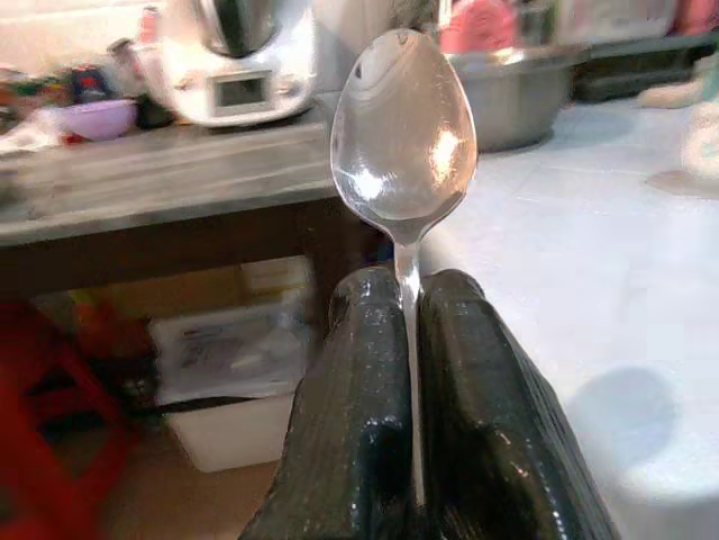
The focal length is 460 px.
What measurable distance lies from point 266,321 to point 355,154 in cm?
97.8

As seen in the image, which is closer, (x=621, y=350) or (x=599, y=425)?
(x=599, y=425)

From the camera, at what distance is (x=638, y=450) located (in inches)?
6.47

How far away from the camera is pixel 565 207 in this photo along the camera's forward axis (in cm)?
37.0

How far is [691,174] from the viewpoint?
399 mm

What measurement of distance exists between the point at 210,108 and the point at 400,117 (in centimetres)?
79.1

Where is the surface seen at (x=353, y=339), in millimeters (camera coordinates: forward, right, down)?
(69, -1, 11)

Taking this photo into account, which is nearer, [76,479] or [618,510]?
[618,510]

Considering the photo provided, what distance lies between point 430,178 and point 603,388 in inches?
5.35

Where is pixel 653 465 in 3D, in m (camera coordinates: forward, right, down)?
(0.159, 0.103, 0.070)

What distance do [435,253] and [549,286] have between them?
3.60 inches

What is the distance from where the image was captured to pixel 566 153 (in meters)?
0.503

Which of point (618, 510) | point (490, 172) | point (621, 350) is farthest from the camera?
point (490, 172)

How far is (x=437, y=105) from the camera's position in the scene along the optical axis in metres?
0.122

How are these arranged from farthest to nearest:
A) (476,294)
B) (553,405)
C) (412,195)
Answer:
(412,195) → (476,294) → (553,405)

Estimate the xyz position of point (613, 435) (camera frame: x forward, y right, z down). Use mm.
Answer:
(171, 96, 65)

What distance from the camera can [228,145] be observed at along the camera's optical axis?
735 millimetres

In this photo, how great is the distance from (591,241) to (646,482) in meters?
0.193

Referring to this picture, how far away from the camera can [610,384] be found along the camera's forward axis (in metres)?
0.195

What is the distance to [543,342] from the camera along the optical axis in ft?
0.731

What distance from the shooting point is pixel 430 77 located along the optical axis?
0.124m

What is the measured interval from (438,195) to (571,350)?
0.141 metres

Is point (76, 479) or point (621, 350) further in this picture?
point (76, 479)
